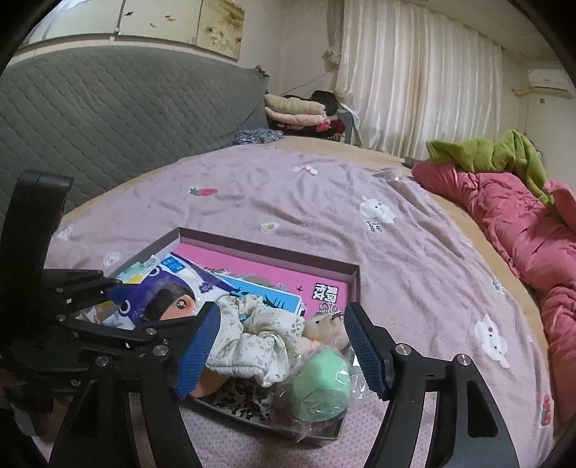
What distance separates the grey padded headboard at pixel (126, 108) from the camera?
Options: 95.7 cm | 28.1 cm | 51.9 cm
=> 51.9 cm
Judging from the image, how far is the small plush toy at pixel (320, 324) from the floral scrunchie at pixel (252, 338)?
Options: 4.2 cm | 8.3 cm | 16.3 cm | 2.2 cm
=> 8.3 cm
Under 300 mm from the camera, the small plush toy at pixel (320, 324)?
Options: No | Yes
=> Yes
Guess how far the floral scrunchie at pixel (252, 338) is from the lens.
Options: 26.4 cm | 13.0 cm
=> 13.0 cm
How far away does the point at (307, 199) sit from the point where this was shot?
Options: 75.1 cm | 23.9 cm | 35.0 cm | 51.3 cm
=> 51.3 cm
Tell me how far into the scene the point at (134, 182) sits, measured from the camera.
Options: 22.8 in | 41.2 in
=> 22.8 in
